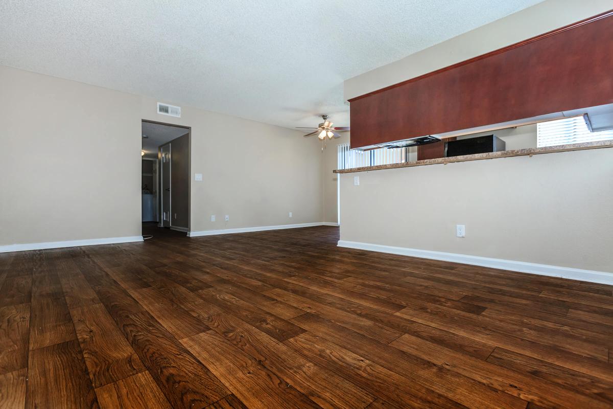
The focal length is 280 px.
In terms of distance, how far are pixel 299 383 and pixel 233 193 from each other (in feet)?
17.5

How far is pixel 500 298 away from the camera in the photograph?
1.83 m

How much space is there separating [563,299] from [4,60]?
246 inches

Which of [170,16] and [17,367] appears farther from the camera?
[170,16]

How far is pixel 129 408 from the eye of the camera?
828 mm

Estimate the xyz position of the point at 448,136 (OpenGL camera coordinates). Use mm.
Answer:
(1641, 784, -3248)

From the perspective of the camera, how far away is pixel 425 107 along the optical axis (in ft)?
10.7

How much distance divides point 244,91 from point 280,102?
0.74 meters

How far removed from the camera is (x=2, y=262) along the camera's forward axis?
3.06m

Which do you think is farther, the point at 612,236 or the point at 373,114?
the point at 373,114

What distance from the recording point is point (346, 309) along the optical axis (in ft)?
5.33

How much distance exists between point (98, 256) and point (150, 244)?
3.33ft

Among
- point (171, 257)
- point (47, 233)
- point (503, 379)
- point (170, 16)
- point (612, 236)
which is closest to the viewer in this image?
point (503, 379)

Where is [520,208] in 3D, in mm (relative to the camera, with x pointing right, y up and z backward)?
(1966, -35, -2580)

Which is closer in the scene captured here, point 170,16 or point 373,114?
point 170,16

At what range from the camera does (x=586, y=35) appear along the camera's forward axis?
2299 millimetres

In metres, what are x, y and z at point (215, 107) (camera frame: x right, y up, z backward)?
(-1.76, 1.88, -5.45)

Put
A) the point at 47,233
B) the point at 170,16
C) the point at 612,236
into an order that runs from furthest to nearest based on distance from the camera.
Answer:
the point at 47,233
the point at 170,16
the point at 612,236

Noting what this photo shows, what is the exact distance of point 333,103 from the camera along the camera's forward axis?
5227 millimetres

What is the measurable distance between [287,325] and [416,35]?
3262 mm

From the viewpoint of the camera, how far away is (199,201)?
18.2 feet

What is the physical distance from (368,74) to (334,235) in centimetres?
285

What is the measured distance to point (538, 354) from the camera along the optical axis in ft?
3.73
